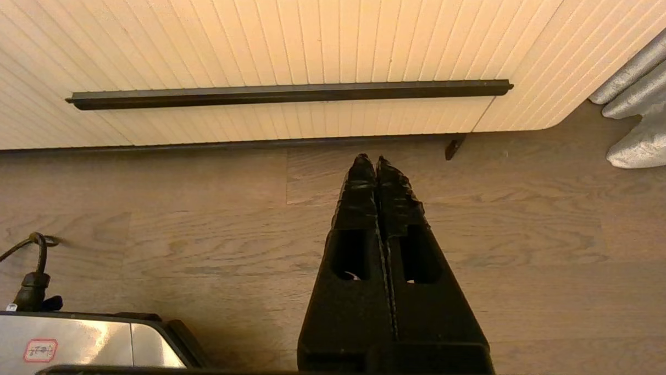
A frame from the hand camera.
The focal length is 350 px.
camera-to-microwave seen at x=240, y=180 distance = not in the image
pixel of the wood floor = x=537, y=238
